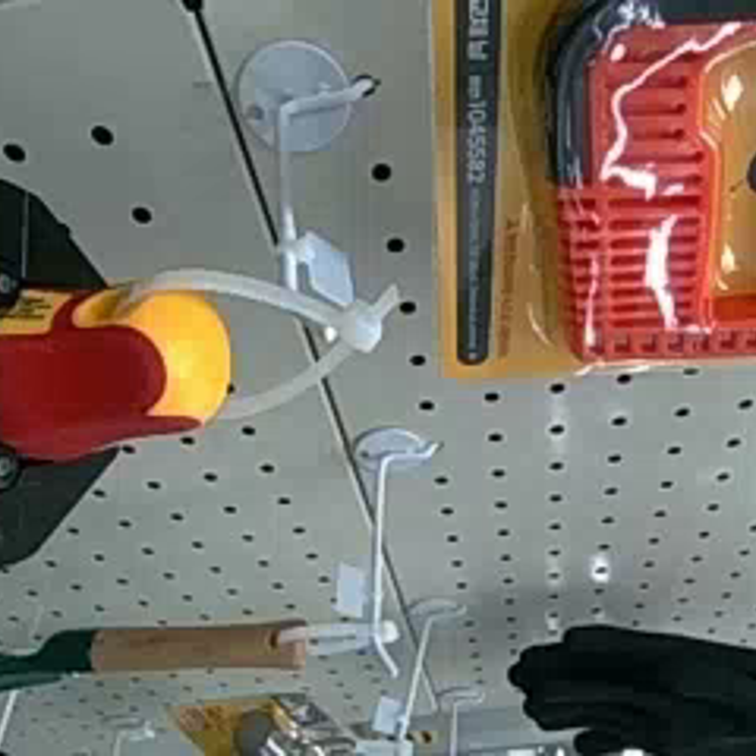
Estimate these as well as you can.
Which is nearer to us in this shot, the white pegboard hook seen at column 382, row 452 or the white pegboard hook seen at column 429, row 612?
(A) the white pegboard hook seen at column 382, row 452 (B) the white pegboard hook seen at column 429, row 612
A
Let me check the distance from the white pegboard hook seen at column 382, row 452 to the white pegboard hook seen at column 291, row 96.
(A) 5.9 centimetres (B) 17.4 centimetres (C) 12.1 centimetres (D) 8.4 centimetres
B
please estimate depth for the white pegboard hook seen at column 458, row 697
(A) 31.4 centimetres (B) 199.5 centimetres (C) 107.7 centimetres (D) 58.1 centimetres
D
